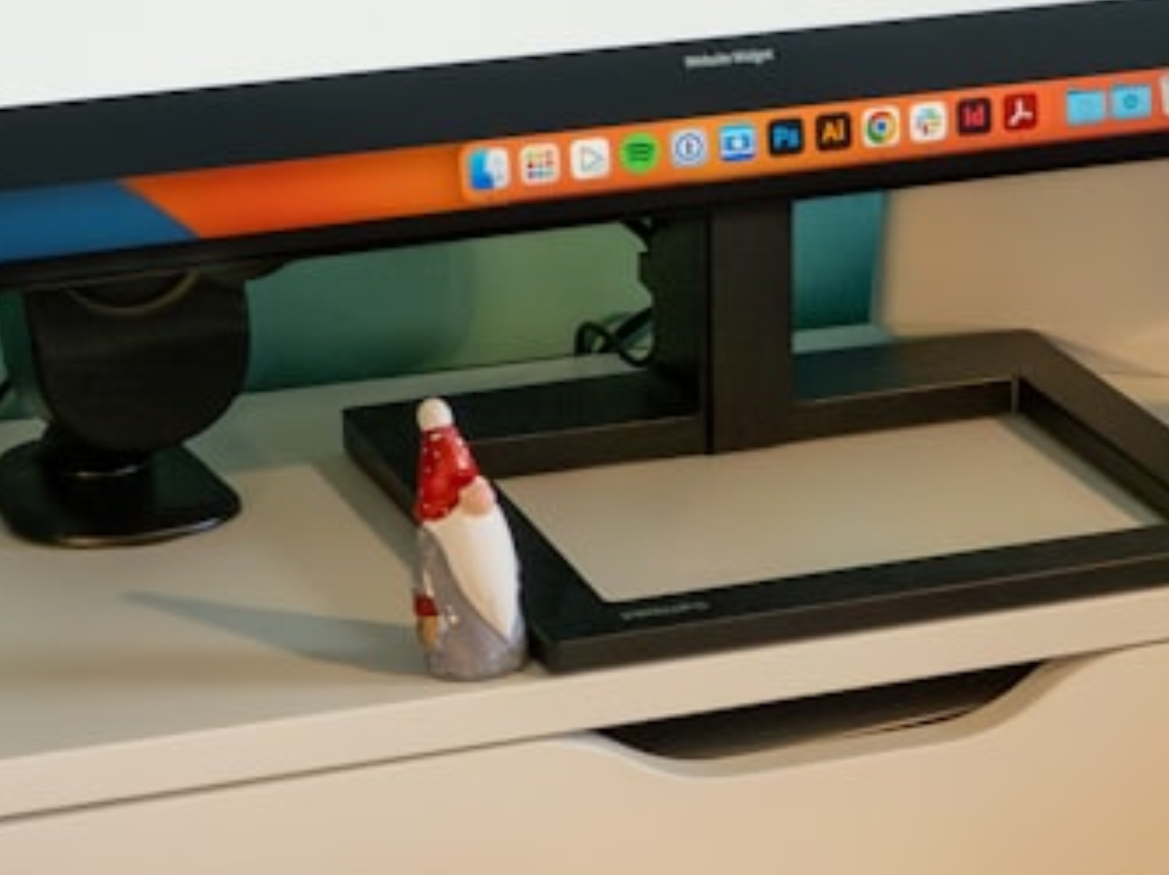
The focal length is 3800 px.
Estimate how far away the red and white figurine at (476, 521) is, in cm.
105.6
